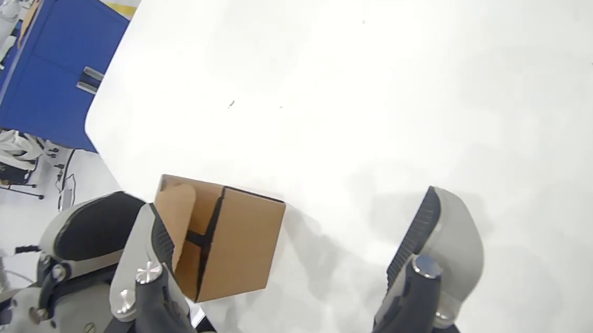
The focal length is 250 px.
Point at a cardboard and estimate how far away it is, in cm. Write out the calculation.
Position in the image: (223, 232)
Edge pixels: (196, 300), (224, 186)
Span in the image = √((224 − 196)² + (300 − 186)²) = 117 px
True span ≈ 8.1 cm
Depth = focal length × true span ÷ span in the image = 250 × 8.1 ÷ 117 = 17.3 cm
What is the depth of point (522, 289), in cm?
14.3
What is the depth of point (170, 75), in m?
0.411
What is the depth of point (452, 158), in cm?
17.7
